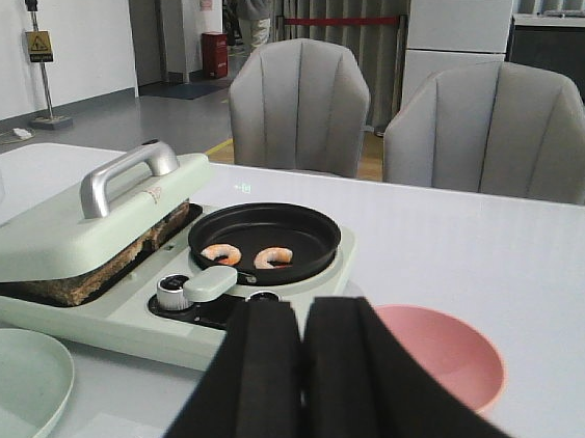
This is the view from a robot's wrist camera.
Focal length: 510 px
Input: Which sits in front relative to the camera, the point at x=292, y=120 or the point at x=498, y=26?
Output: the point at x=292, y=120
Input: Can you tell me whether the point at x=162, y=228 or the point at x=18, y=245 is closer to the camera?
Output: the point at x=18, y=245
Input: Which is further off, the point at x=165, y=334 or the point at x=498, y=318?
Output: the point at x=498, y=318
